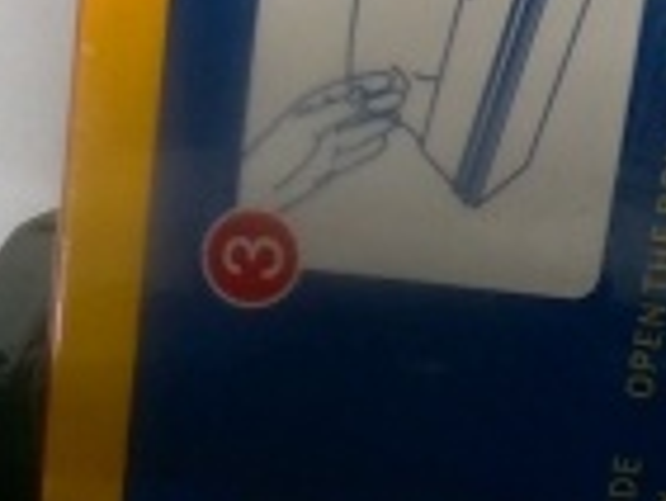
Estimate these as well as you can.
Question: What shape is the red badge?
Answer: The red badge is round.

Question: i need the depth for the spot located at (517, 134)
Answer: Approximately 0.066 metres.

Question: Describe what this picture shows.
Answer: A blurry, sideways close-up shows a dark blue printed surface with a yellow-orange edge, a line drawing of a hand on a pale panel, and a red numbered badge.

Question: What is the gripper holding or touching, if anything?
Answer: It isn't clear from this view whether the gripper is holding or touching anything.

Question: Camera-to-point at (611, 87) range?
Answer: Approximately 0.065 metres.

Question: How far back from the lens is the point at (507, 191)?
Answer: Approximately 0.067 metres.

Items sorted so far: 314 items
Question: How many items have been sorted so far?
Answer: 314 items have been sorted so far.

